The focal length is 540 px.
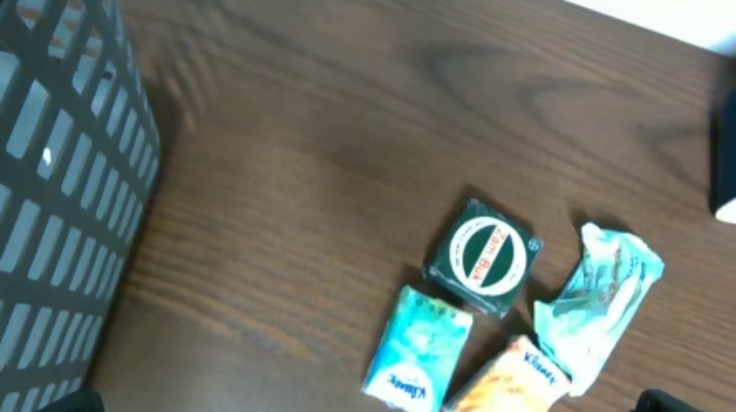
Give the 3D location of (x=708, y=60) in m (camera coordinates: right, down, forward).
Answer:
(0.297, -0.127, 0.474)

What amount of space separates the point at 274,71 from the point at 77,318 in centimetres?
23.7

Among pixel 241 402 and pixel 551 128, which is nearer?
pixel 241 402

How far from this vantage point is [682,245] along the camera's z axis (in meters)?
0.42

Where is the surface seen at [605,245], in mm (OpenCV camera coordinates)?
(175, 30, 395)

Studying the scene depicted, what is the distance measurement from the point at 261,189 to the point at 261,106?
2.63 inches

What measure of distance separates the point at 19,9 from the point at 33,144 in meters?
0.04

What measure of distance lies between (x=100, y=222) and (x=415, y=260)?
0.22 m

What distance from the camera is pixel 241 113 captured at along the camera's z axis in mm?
415

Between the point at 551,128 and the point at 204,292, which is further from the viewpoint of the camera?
the point at 551,128

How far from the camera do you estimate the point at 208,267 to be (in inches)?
14.96

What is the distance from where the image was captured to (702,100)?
463 millimetres

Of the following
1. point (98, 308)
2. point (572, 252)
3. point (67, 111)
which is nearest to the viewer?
point (67, 111)

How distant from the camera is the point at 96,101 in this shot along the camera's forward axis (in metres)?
0.23

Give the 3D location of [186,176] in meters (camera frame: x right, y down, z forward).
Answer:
(-0.134, -0.022, 0.396)

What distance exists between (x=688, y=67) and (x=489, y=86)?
0.597 ft

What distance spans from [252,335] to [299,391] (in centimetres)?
5.0

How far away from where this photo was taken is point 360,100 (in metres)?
0.43

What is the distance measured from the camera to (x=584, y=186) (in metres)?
0.43

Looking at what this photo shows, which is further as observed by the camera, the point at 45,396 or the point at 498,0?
the point at 498,0

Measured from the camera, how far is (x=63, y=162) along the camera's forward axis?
21.0cm

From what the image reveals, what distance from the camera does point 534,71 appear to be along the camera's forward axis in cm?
45.2

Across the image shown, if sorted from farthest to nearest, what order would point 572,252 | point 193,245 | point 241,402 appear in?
point 572,252
point 193,245
point 241,402
